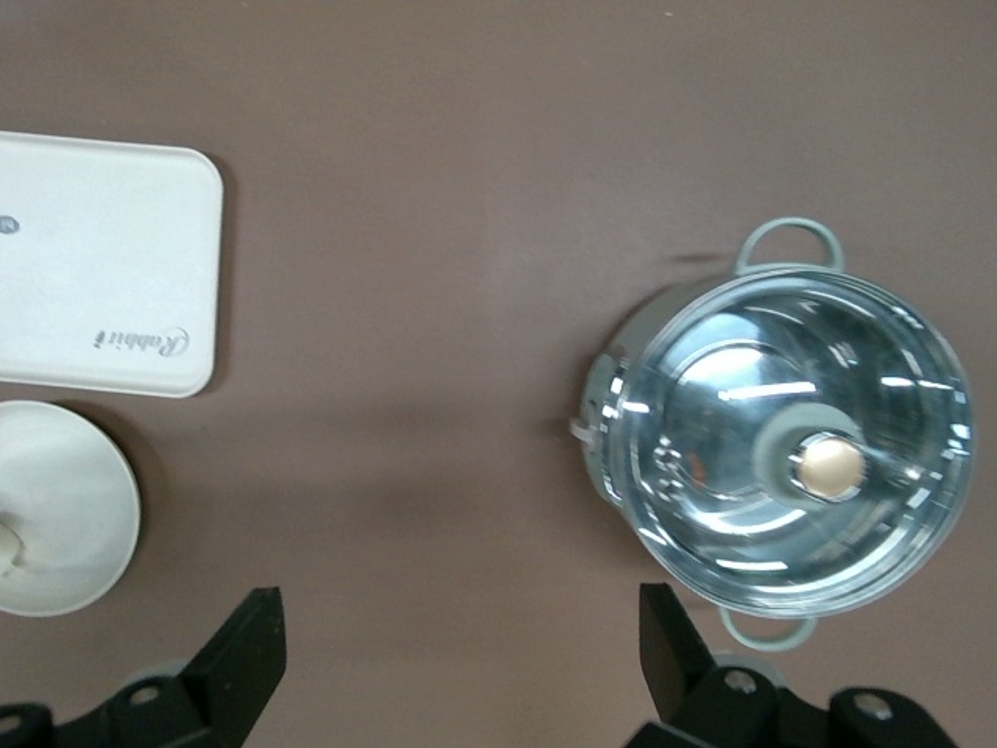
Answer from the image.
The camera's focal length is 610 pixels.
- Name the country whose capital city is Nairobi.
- Nairobi is the capital of Kenya.
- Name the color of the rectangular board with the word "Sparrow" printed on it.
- White, but it says "Rabbit"
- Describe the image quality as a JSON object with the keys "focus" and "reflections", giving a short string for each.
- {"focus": "slightly soft", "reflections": "bright glare on the glass lid"}
- How far is the lidded grey-green pot near (778, 454) from me, looking through this camera?
- Approx. 0.370m.
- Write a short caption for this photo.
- Kitchenware on a brown surface
- How far do the fingertips need to slide left or right to match up with the lidded grey-green pot near (778, 454)?
- 0.183m to the right.
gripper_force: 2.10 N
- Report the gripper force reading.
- The gripper force reads 2.10 N.
